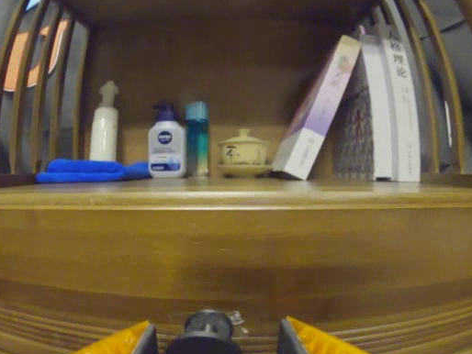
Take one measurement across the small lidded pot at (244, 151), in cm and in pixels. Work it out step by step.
Actual span ~ 7.5 cm
Edge pixels: (219, 153), (269, 153)
Span in pixels = 269 - 219 = 50 px
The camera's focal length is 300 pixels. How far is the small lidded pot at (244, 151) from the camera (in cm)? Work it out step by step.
Distance = focal length * actual span / span in pixels = 300 * 7.5 / 50 = 45.0 cm
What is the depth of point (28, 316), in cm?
16.6
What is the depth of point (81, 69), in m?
0.457
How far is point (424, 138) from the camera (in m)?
0.307
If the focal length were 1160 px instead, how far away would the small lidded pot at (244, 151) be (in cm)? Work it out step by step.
Distance = focal length * actual span / span in pixels = 1160 * 7.5 / 50 = 174.0 cm
